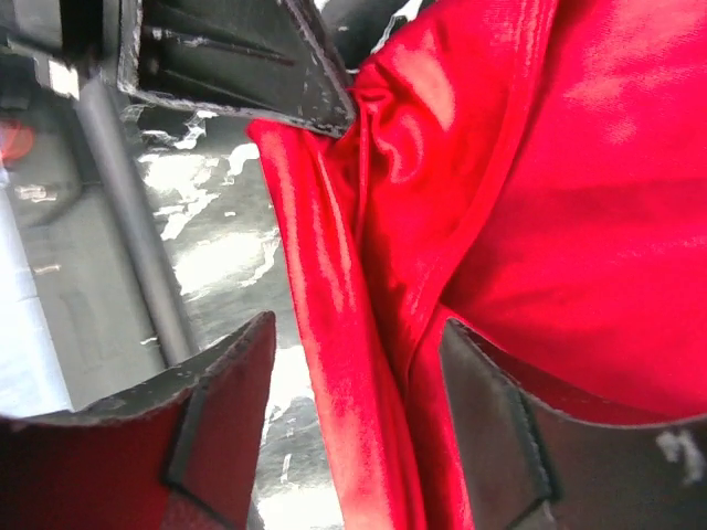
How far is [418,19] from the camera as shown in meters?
0.16

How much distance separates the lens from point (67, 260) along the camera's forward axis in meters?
0.30

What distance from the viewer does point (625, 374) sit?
153 mm

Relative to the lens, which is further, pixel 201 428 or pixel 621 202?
pixel 621 202

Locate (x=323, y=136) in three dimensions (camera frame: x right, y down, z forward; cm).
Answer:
(-1.4, -5.4, 17.6)

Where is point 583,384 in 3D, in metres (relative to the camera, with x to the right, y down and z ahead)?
(0.083, 0.042, 0.158)

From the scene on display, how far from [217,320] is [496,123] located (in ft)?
0.58

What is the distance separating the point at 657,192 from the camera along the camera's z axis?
143mm

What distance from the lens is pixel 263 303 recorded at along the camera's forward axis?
8.93 inches

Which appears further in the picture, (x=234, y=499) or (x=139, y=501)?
(x=234, y=499)

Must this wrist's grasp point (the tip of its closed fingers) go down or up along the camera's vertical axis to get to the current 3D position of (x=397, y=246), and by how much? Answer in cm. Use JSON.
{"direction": "up", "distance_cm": 2.8}

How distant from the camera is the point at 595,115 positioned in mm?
149

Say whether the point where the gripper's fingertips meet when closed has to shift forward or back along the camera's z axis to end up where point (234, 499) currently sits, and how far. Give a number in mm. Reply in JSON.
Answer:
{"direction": "back", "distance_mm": 45}

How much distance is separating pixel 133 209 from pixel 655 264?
0.27 meters

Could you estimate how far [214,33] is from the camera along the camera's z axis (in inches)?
5.29

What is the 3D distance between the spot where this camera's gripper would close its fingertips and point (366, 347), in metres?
0.02

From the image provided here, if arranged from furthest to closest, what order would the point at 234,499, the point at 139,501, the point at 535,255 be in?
the point at 535,255
the point at 234,499
the point at 139,501

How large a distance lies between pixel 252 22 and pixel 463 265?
11.2 centimetres

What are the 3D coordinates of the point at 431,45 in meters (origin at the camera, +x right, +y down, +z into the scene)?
(0.026, -0.081, 0.155)

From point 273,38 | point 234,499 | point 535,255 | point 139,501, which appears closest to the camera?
point 139,501

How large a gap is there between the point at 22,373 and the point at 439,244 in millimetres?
361

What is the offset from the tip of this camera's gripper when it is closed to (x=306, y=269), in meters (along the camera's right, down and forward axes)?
(-0.019, -0.019, 0.025)

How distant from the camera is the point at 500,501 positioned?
0.09m

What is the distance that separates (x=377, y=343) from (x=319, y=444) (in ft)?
0.28

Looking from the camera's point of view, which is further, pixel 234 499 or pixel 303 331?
pixel 303 331

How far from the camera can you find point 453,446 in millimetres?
164

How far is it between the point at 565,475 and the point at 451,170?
122 mm
